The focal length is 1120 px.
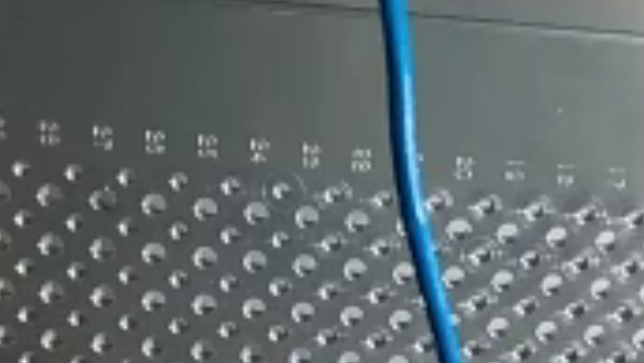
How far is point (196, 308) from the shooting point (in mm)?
466

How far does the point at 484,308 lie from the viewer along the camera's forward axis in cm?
45.1

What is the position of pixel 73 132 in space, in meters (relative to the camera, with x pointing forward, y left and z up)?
(0.455, 0.095, 0.018)

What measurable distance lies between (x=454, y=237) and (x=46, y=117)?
163 millimetres

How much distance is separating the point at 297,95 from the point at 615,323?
0.513 feet

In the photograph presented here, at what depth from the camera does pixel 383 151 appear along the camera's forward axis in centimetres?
44.2

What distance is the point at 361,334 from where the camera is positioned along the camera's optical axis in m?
0.459

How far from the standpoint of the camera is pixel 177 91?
0.447 m

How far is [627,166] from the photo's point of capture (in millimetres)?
431

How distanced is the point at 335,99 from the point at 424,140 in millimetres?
38

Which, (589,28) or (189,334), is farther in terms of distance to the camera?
(189,334)

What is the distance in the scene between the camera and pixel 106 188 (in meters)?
0.459

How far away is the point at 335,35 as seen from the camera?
1.425 feet

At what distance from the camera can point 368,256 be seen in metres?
0.452

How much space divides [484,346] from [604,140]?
9.7cm

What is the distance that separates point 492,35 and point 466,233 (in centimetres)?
7.8

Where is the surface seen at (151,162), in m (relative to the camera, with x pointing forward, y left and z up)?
(0.454, 0.065, 0.007)

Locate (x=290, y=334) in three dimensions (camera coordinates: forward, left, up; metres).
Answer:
(0.463, 0.013, -0.063)

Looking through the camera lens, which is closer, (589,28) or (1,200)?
(589,28)

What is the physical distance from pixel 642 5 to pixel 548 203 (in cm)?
8.3
